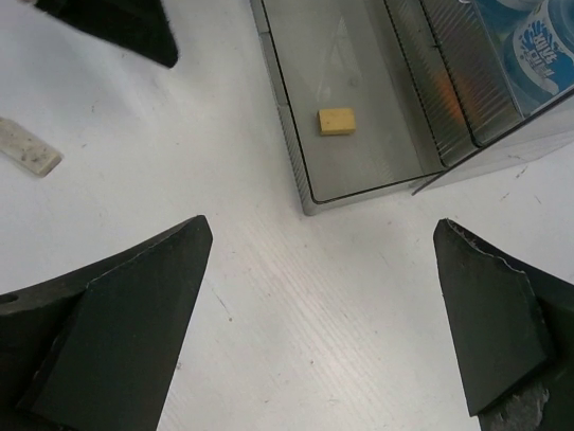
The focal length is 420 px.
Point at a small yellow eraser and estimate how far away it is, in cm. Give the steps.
Location: (337, 121)
Edge pixels: (319, 123), (355, 120)
Size in the image = √((355 - 319)² + (123 - 120)²) = 36 px
True size ≈ 3.3 cm
Distance from the camera = focal length · true size / size in the image = 420 · 3.3 / 36 = 38.5 cm
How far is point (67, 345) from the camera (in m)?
0.072
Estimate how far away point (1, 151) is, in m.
0.321
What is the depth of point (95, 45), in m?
0.364
